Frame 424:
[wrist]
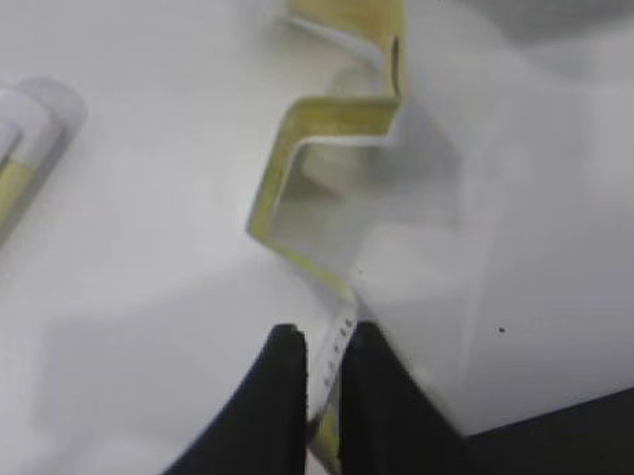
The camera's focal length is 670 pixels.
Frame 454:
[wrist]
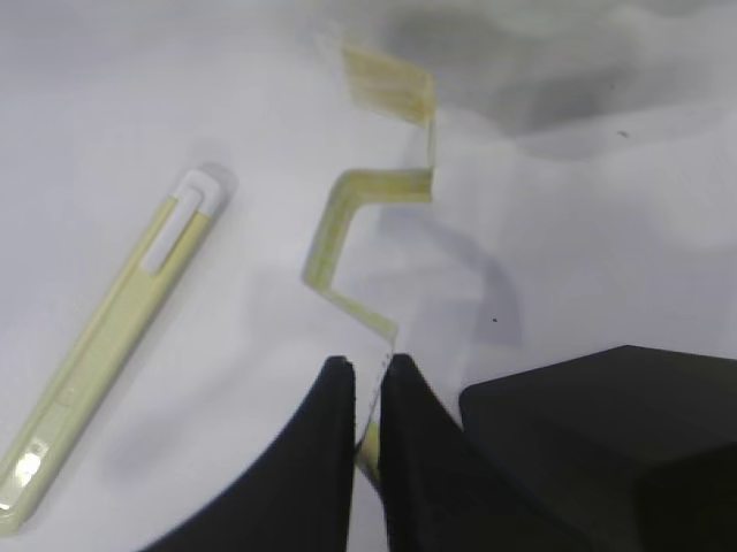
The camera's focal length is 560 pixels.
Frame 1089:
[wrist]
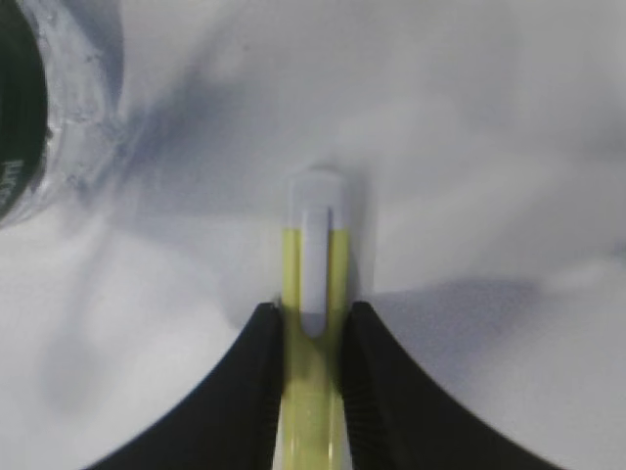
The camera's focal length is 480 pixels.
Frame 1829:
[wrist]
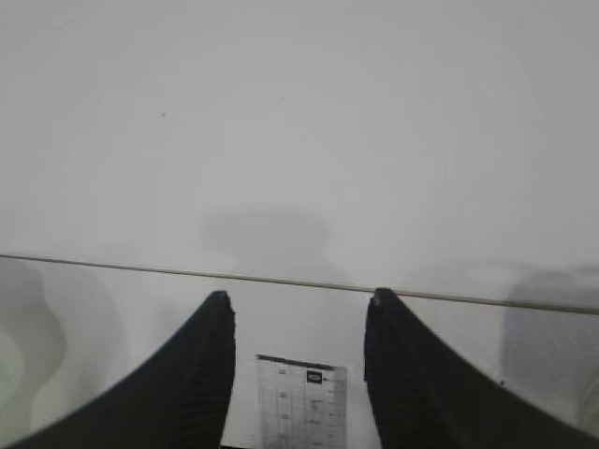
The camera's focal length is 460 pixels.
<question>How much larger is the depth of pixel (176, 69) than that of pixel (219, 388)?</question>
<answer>15.5 in</answer>
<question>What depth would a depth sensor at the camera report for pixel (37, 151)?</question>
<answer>17.3 in</answer>
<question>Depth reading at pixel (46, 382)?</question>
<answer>11.9 in</answer>
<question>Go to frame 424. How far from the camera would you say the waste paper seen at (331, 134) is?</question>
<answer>6.1 in</answer>
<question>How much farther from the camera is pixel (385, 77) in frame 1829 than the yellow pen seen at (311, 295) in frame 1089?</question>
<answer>13.1 in</answer>
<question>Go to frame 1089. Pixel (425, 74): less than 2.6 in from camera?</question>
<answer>no</answer>
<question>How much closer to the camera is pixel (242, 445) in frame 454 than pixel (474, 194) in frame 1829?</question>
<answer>6.2 in</answer>
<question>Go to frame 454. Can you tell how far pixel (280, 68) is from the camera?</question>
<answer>8.0 in</answer>
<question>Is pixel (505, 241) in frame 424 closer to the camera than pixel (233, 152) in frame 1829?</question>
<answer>yes</answer>
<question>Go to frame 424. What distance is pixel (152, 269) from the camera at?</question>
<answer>5.7 in</answer>
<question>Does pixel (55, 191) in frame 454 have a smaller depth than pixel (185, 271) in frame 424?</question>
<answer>no</answer>
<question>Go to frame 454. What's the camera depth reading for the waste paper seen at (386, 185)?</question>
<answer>8.1 in</answer>
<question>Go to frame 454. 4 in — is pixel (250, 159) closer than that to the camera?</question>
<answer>no</answer>
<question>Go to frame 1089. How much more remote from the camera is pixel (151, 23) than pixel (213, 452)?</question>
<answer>2.0 in</answer>
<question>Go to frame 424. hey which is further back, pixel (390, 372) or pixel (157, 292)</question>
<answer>pixel (157, 292)</answer>
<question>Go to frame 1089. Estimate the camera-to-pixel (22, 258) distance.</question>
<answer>5.0 in</answer>
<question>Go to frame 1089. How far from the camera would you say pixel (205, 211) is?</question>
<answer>4.7 in</answer>
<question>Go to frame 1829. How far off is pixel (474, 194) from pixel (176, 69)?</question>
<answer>13.0 in</answer>
